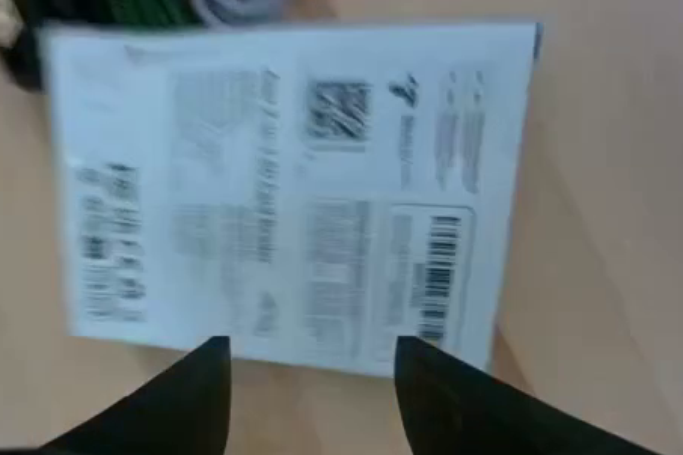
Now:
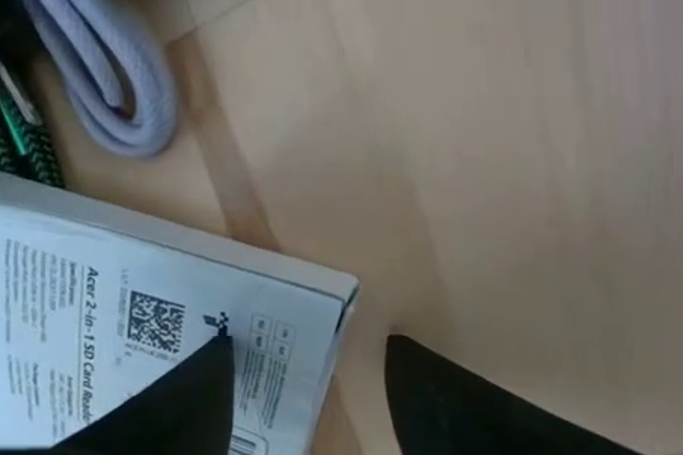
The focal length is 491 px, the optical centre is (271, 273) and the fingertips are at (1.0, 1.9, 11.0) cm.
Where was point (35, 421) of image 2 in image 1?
[201, 280]
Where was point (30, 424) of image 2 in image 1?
[195, 286]
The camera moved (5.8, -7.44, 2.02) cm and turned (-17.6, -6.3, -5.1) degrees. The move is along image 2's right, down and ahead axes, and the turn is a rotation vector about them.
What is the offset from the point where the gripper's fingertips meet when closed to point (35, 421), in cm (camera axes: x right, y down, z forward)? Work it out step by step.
In image 1: (201, 280)
Lens distortion: small
With the camera's turn undone = (201, 280) rotated by (17.6, 6.3, 5.1) degrees = (260, 121)
Shift in y = 121 - 421 = -300 px
Pixels from centre = 121 - 273 = -152 px
Depth = (focal length × move down - pixels from centre × move ahead) / shift = (491 × (-7.44) - (-152) × 2.02) / (-300) = (-3653.04 - (-307.04)) / (-300) = -3346 / (-300) = 11.2 cm
Right of the camera = (x - centre x) × depth / focal length = (35 - 271) × 11.2 / 491 = -5.4 cm
Down from the camera = (y - centre y) × depth / focal length = (421 - 273) × 11.2 / 491 = 3.4 cm
From the fingertips = (right, down, depth) - fingertips = (-5.4, 3.4, 11.2) - (1.0, 1.9, 11.0) = (-6.4, 1.5, 0.2) cm
Between the fingers? no
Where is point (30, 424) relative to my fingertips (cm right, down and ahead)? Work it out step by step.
In image 1: (195, 286)
Lens distortion: small
With the camera's turn undone = (195, 286) rotated by (17.6, 6.3, 5.1) degrees = (254, 127)
Shift in y = 127 - 424 = -297 px
Pixels from centre = 127 - 273 = -146 px
Depth = (focal length × move down - pixels from centre × move ahead) / shift = (491 × (-7.44) - (-146) × 2.02) / (-297) = (-3653.04 - (-294.92)) / (-297) = -3358.12 / (-297) = 11.3 cm
Right of the camera = (x - centre x) × depth / focal length = (30 - 271) × 11.3 / 491 = -5.5 cm
Down from the camera = (y - centre y) × depth / focal length = (424 - 273) × 11.3 / 491 = 3.5 cm
From the fingertips = (right, down, depth) - fingertips = (-5.5, 3.5, 11.3) - (1.0, 1.9, 11.0) = (-6.5, 1.6, 0.3) cm
Between the fingers? no
